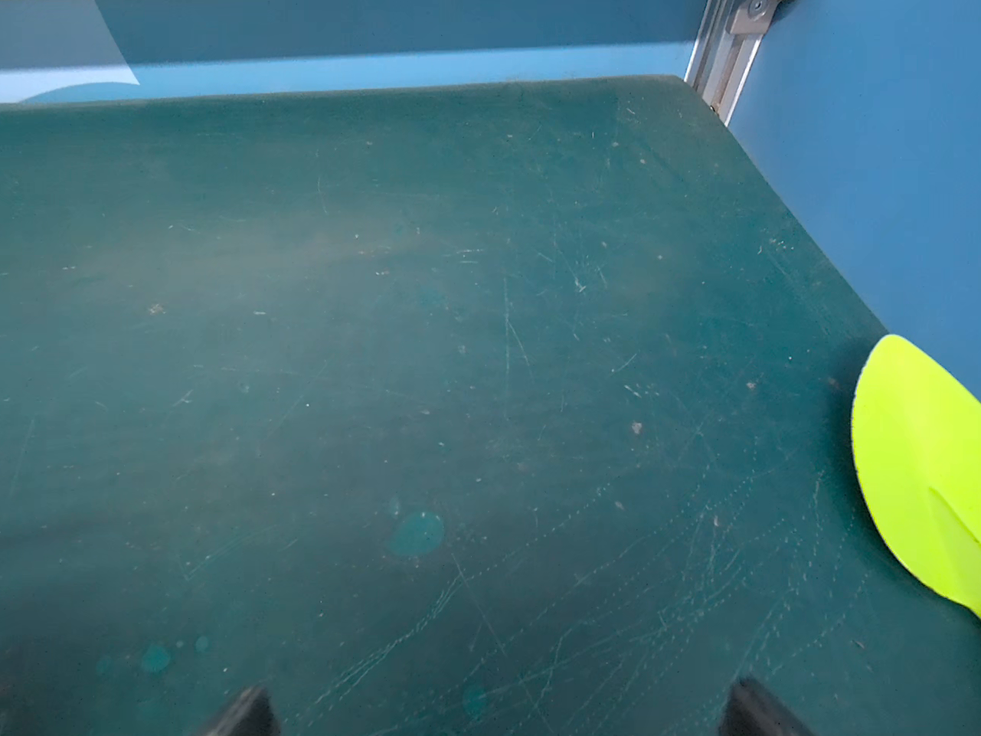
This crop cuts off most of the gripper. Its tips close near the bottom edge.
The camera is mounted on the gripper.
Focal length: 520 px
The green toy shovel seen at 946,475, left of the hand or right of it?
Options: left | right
right

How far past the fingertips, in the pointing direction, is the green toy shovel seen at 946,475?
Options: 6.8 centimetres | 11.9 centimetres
11.9 centimetres

